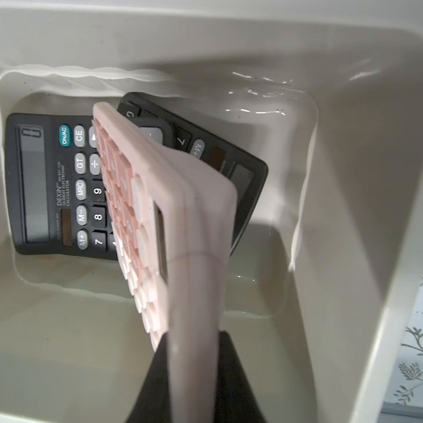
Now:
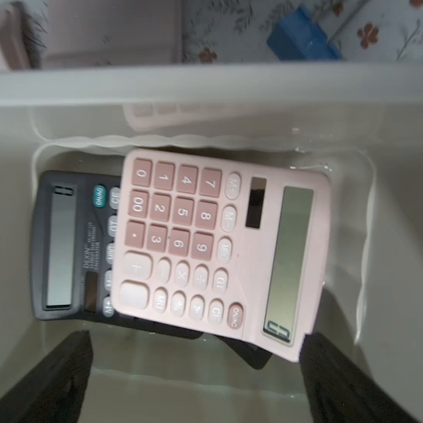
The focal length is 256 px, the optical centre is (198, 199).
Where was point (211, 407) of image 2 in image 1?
hidden
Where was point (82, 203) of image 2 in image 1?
[49, 144]
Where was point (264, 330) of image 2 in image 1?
moved
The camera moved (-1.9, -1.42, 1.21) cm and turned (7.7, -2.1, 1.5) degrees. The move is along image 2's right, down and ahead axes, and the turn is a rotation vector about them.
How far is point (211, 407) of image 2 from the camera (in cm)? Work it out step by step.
Match in image 1: hidden, so can't triangulate
Depth by eye: about 19.8 cm
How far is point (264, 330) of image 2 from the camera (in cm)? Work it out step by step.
Match in image 1: it moved, so can't triangulate
Depth by eye: about 16.6 cm
